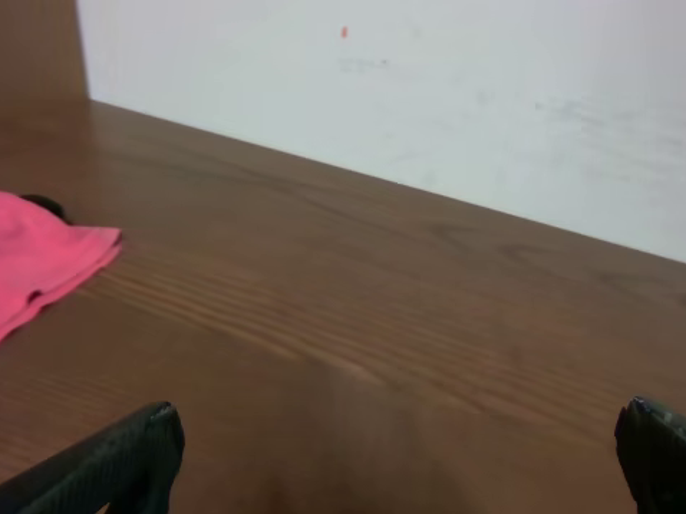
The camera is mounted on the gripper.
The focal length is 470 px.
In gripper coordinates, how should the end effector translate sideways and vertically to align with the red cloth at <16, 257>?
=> Left 28.0 cm; down 7.5 cm.
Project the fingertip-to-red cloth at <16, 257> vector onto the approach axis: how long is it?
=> 23.0 cm.
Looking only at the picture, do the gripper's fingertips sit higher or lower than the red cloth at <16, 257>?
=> Lower.
